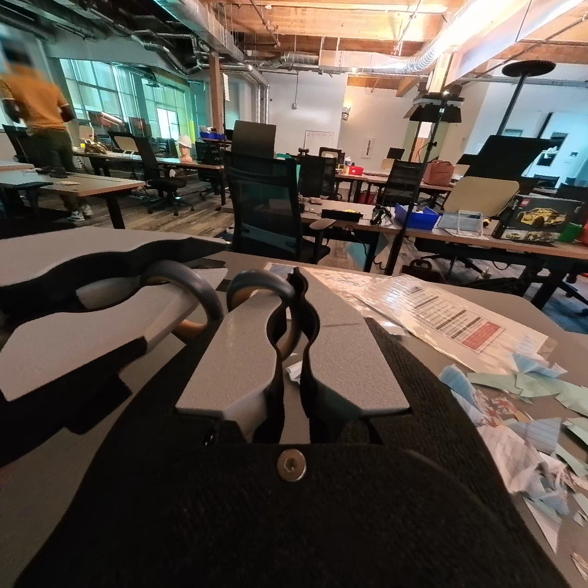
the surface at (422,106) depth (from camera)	133.7 cm
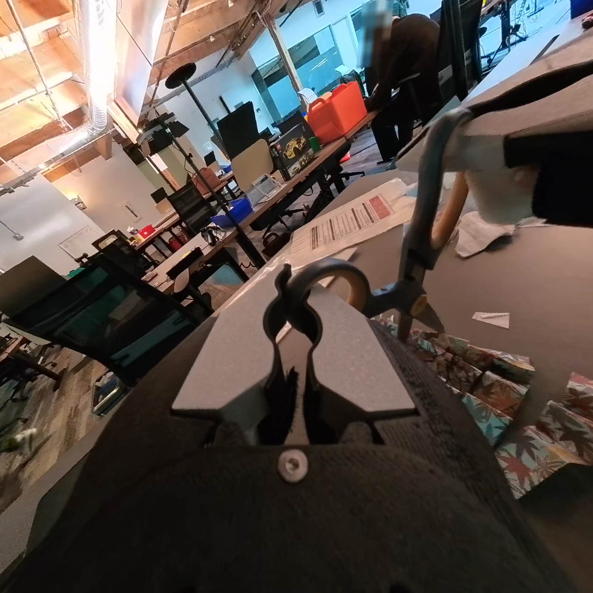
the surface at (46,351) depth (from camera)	481.9 cm
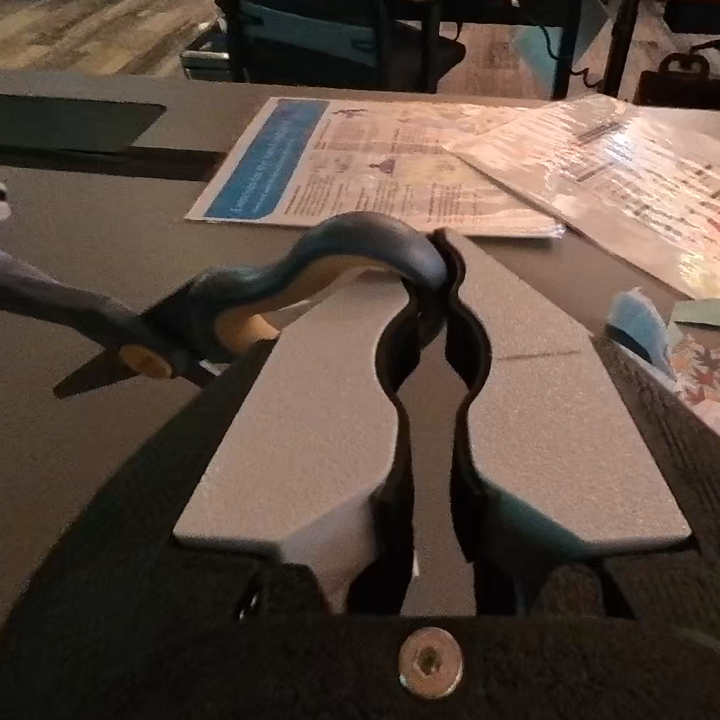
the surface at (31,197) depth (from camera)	46.3 cm
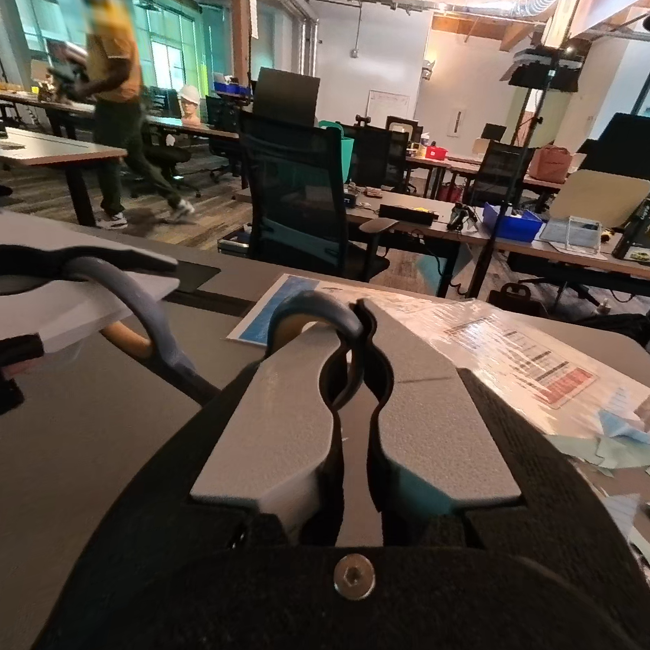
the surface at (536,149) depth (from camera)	343.8 cm
